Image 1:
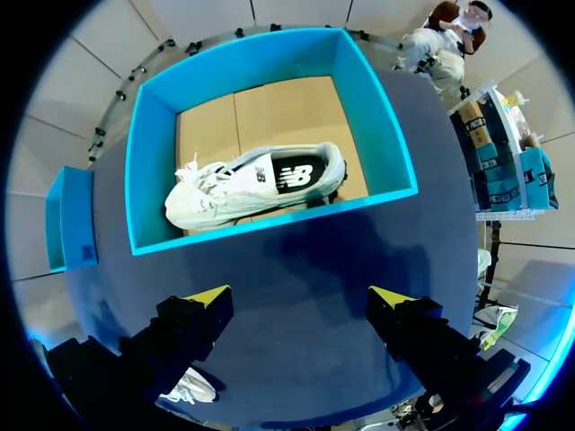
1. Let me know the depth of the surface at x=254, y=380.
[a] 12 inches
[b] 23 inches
[a]
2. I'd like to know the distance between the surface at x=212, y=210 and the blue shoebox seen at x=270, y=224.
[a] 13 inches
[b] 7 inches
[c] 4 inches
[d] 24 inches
[c]
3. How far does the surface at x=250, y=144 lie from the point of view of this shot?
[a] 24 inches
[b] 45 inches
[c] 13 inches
[c]
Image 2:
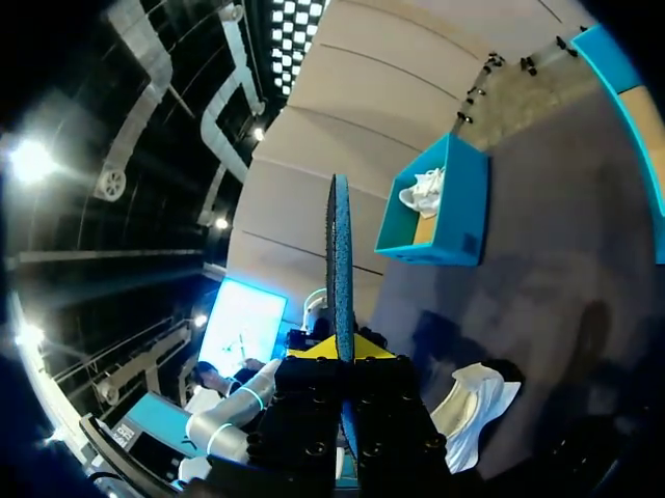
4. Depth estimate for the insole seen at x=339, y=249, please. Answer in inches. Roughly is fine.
4 inches
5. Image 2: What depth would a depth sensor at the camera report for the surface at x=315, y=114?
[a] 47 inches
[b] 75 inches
[b]
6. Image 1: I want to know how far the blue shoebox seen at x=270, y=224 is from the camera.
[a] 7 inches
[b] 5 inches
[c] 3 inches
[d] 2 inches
[a]
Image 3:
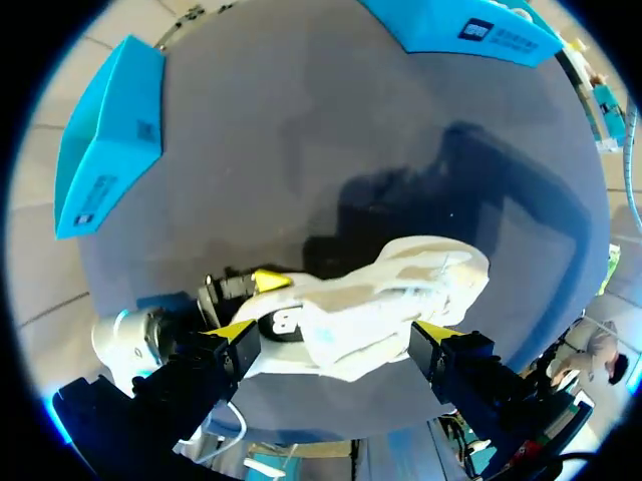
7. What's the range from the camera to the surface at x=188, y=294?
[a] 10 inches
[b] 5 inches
[a]
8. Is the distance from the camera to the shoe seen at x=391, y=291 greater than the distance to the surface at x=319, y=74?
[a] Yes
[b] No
[b]
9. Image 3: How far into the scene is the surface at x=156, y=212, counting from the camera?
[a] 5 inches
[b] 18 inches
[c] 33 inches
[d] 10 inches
[d]
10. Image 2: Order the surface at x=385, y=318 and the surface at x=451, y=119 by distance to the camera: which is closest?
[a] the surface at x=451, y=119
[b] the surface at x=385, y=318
[b]
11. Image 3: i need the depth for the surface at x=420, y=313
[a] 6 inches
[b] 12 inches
[a]
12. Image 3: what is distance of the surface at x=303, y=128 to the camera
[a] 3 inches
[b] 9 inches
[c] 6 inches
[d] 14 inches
[b]
